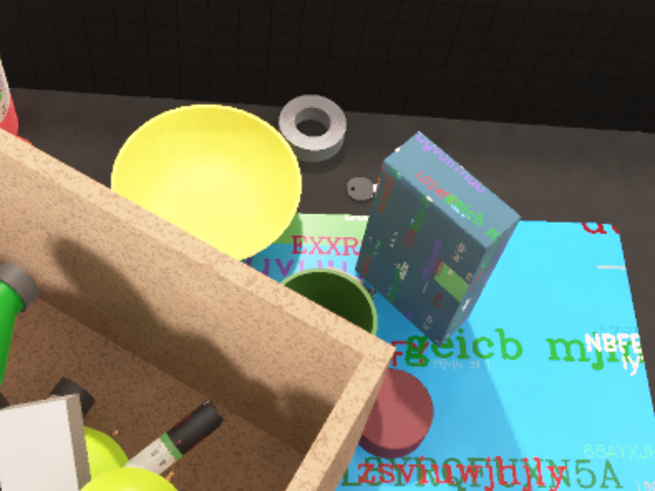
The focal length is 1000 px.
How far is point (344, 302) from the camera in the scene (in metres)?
0.751

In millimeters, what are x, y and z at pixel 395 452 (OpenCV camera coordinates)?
(49, 150, 737)

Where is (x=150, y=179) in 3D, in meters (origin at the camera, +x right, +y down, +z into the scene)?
(-0.149, -0.055, 0.834)

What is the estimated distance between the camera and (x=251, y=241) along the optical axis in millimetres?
812

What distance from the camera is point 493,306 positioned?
2.693 feet

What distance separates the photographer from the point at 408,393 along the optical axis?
0.752 metres

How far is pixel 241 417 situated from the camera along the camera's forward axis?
752 mm

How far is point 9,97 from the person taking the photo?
0.819 meters

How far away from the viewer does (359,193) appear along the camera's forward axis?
2.809ft

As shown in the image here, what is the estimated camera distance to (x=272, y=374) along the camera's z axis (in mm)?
647

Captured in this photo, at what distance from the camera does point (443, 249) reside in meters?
0.695

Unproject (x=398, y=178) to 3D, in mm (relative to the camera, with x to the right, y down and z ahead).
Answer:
(49, -46, 679)
